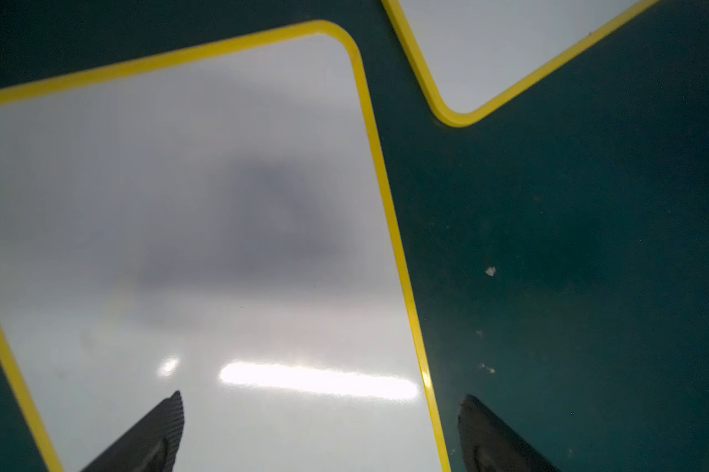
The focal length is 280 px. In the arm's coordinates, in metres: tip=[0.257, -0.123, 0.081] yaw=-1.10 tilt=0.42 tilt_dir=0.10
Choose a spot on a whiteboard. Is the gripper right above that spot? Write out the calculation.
Whiteboard: at (161, 201)
Spot straight below the gripper: (299, 319)
Gap right in the picture ≈ -0.072 m
Gap up in the picture ≈ 0.065 m
Picture right, in the arm's axes = (cos(yaw), sin(yaw)) = (cos(-1.10), sin(-1.10)) = (0.454, -0.891)
Picture up, in the arm's axes = (-sin(yaw), cos(yaw)) = (0.891, 0.454)
Move = gap right · picture right + gap up · picture up = -0.072 · (0.454, -0.891) + 0.065 · (0.891, 0.454) = (0.025, 0.094) m
Goal = tip + move = (0.257, -0.123) + (0.025, 0.094) = (0.282, -0.029) m
Distance to move = √(0.025² + 0.094²) = 0.097 m
Lined up (within 0.02 m)? 0.097 ≥ 0.02, so no
